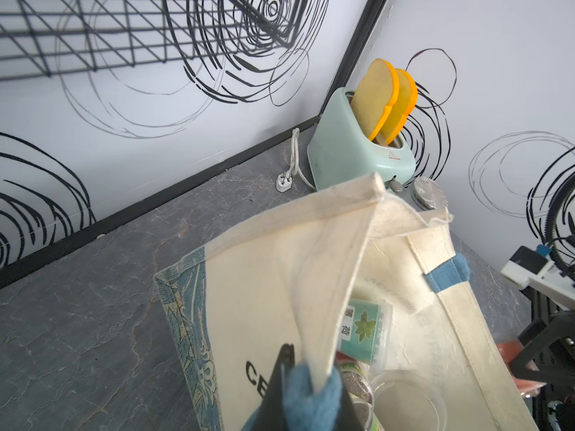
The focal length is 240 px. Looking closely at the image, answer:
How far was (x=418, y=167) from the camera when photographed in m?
0.65

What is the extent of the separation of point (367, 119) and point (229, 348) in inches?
15.87

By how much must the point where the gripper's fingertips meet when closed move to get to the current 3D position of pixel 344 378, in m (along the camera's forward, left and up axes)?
(0.150, -0.053, -0.107)

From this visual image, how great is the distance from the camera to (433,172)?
0.63 m

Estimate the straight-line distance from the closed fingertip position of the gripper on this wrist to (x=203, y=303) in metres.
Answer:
0.10

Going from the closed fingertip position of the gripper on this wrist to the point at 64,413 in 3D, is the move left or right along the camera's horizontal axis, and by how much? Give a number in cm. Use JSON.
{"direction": "left", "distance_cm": 23.1}

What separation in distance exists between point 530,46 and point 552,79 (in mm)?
73

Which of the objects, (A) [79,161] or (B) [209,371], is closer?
(B) [209,371]

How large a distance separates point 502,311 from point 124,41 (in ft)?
2.64

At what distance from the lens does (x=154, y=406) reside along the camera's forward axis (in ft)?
0.91

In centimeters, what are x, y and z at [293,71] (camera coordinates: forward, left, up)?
(51.0, -1.4, 28.4)

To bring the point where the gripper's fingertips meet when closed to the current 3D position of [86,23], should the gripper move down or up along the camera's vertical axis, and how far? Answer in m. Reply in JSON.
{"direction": "up", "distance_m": 0.220}

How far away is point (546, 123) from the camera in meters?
0.45

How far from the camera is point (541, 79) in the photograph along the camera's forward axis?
428mm

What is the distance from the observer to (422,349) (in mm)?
270

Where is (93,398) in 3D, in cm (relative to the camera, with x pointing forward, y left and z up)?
(26.9, 20.4, -18.2)

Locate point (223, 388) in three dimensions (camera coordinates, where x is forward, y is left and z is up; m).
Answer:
(0.155, 0.040, -0.103)

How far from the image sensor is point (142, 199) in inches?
16.77

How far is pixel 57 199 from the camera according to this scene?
331 mm

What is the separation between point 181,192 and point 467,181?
664 millimetres

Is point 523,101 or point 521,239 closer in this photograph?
point 523,101

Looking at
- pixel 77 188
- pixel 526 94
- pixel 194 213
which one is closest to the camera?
pixel 77 188

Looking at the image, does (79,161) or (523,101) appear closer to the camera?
(79,161)

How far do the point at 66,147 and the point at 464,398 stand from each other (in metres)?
0.52

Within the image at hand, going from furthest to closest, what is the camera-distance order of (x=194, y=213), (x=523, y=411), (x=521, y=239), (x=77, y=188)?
1. (x=521, y=239)
2. (x=194, y=213)
3. (x=77, y=188)
4. (x=523, y=411)

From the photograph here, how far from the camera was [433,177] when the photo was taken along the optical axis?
63.5cm

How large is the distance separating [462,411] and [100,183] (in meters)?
0.52
